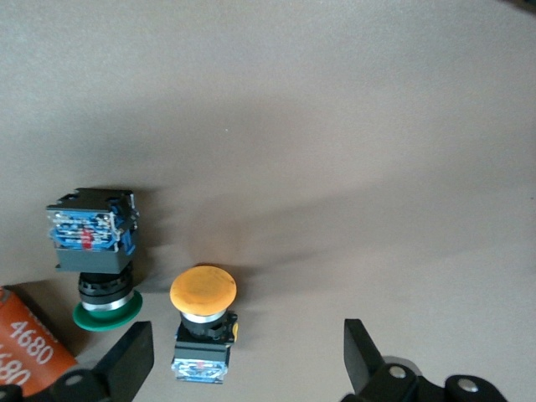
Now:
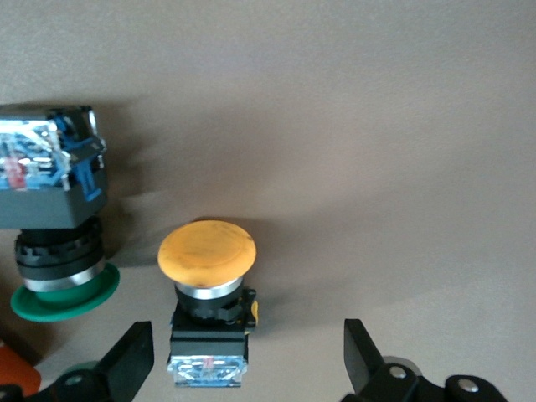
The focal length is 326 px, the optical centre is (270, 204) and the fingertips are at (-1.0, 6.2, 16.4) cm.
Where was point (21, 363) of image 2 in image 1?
[66, 354]
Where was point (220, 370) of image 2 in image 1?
[208, 371]
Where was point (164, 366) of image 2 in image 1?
[168, 365]
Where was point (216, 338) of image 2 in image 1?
[206, 348]
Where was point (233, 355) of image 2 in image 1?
[217, 361]
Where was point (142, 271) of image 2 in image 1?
[159, 296]
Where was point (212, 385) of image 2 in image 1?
[202, 381]
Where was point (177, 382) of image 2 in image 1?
[178, 377]
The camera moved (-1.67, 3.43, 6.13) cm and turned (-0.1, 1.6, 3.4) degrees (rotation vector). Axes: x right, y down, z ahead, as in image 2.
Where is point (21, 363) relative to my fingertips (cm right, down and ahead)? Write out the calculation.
Same point in image 1: (66, 354)
Lens distortion: small
With the camera's turn undone = (66, 354) rotated by (0.1, -1.6, -3.4) degrees = (63, 368)
Parallax in x = 63 - 21 = 42 px
Pixels from centre = 63 - 270 = -207 px
Depth = (focal length · move right - pixels from centre · move ahead) / parallax = (326 · (-1.67) - (-207) · 6.13) / 42 = (-544.42 - (-1268.91)) / 42 = 724.49 / 42 = 17.2 cm
Right of the camera ≈ -13.3 cm
Down from the camera ≈ 8.5 cm
From the fingertips = (right, down, depth) - fingertips = (-13.3, 8.5, 17.2) - (-1.0, 6.2, 16.4) = (-12.3, 2.3, 0.8) cm
Between the fingers? no
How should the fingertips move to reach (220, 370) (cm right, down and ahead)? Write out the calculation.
Same point in image 1: (208, 371)
Lens distortion: small
With the camera's turn undone = (208, 371) rotated by (0.1, -1.6, -3.4) degrees = (209, 375)
Parallax in x = 209 - 220 = -11 px
Pixels from centre = 209 - 270 = -61 px
Depth = (focal length · move right - pixels from centre · move ahead) / parallax = (326 · (-1.67) - (-61) · 6.13) / (-11) = (-544.42 - (-373.93)) / (-11) = -170.49 / (-11) = 15.5 cm
Right of the camera = (x - centre x) · depth / focal length = (220 - 270) · 15.5 / 326 = -2.4 cm
Down from the camera = (y - centre y) · depth / focal length = (370 - 204) · 15.5 / 326 = 7.9 cm
From the fingertips = (right, down, depth) - fingertips = (-2.4, 7.9, 15.5) - (-1.0, 6.2, 16.4) = (-1.4, 1.7, -0.9) cm
Between the fingers? maybe
